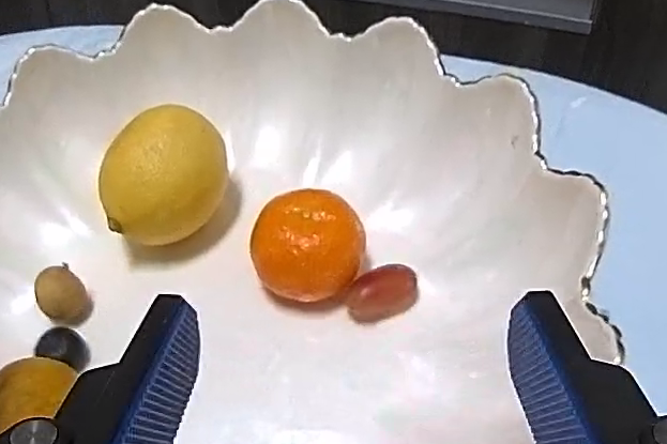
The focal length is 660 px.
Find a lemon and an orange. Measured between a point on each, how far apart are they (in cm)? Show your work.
Lemon: at (167, 165), depth ≈ 25.5 cm
Orange: at (309, 238), depth ≈ 24.6 cm
Offset across the image ≈ 6.3 cm
Depth offset = 25.5 - 24.6 = 0.9 cm
Distance = √(offset across the image² + depth offset²) = √(6.3² + 0.9²) = 6.4 cm
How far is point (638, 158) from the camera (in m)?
0.32
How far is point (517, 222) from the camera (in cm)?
24.4
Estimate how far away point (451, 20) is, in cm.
58.0
